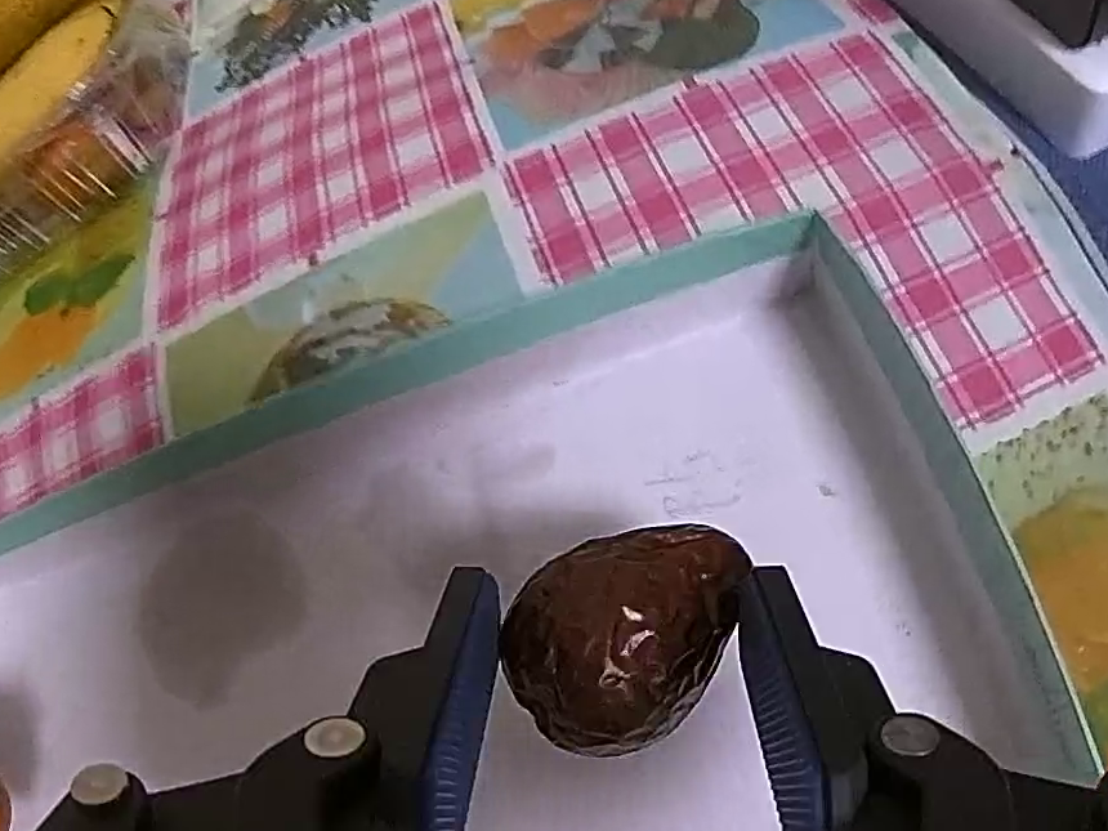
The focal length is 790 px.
Tell me the distance between the camera and the dark brown wrinkled avocado located at (611, 643). 4.3 inches
Give your best guess for how wide the dark brown wrinkled avocado located at (611, 643) is. 1.3 inches
